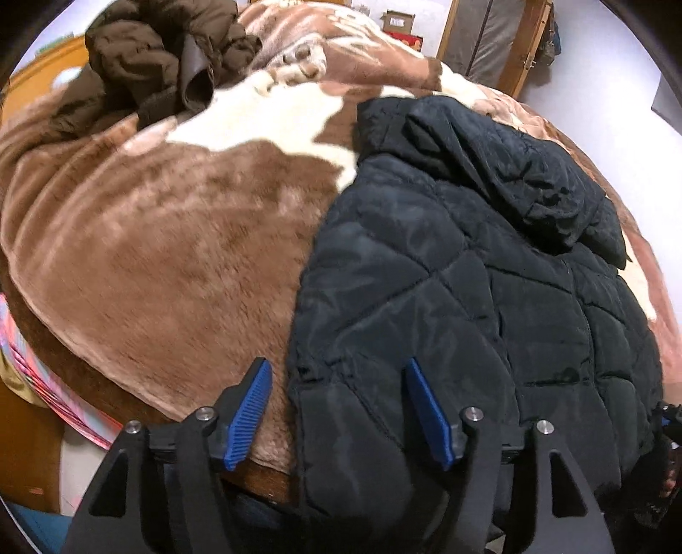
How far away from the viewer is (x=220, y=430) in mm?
66

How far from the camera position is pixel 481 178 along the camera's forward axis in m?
0.236

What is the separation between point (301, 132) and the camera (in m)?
0.308

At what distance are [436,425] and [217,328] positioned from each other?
11.9cm

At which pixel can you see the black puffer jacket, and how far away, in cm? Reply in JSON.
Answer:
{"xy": [448, 298], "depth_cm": 13.6}

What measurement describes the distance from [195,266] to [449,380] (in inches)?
6.49

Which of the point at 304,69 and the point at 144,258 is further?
the point at 304,69

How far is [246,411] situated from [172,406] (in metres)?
0.065

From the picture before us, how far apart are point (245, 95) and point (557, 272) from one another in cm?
50.2

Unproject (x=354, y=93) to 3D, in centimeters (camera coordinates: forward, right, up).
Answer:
(41.4, 3.4, 40.0)

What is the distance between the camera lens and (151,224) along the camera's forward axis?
173 mm

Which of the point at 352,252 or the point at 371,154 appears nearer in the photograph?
the point at 352,252

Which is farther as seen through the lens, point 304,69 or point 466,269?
point 304,69

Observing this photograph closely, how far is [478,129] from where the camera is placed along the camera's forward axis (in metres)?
0.243

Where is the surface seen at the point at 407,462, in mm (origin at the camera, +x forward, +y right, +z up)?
(88, 29, -70)

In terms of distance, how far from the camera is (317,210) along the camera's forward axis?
0.220 metres

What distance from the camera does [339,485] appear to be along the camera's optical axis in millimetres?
84

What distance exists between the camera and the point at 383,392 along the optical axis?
0.353 feet

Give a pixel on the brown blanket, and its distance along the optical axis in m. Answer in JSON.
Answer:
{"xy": [149, 256], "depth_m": 0.155}
